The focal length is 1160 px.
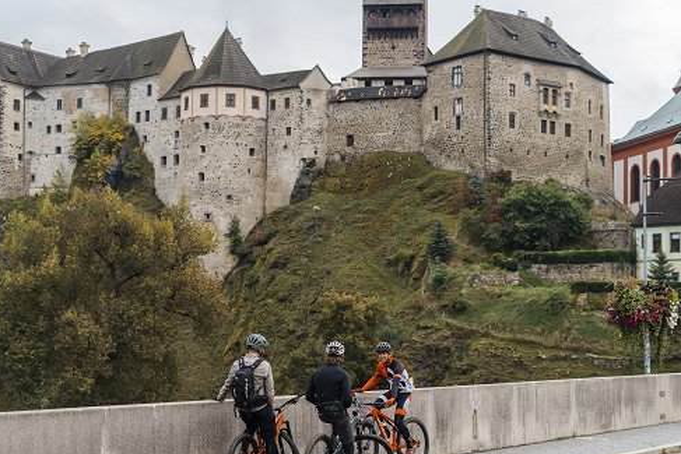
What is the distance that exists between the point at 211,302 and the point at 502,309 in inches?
790

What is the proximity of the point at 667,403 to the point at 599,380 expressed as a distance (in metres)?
3.89

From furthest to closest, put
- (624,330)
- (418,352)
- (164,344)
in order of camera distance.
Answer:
(418,352) > (164,344) > (624,330)

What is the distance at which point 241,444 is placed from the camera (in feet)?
49.5

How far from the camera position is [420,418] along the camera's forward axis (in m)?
19.5

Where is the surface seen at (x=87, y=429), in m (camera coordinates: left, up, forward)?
(3.01, -2.41, 13.70)

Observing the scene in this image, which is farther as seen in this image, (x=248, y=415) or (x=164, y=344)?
(x=164, y=344)

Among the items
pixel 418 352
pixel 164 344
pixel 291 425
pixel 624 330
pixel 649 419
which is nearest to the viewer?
pixel 291 425

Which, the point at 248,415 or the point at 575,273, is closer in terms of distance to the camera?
the point at 248,415

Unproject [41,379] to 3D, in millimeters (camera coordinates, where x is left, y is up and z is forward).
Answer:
(14522, -7397, 55851)

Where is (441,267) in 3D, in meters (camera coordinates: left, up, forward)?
(-6.56, -2.65, 75.63)

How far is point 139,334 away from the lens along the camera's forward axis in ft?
180

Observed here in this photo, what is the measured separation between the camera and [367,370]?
66.5 meters

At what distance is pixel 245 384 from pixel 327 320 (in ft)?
184

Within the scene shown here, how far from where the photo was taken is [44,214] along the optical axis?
63689mm

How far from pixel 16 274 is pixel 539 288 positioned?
31741 millimetres

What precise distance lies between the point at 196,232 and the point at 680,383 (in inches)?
1441

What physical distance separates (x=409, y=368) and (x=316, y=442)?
5307 centimetres

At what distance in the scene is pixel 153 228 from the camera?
5950 cm

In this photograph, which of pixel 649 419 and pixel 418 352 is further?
pixel 418 352

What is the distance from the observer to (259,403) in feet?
48.2

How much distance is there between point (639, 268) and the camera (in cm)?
7463

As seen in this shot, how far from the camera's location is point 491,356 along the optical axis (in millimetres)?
65108
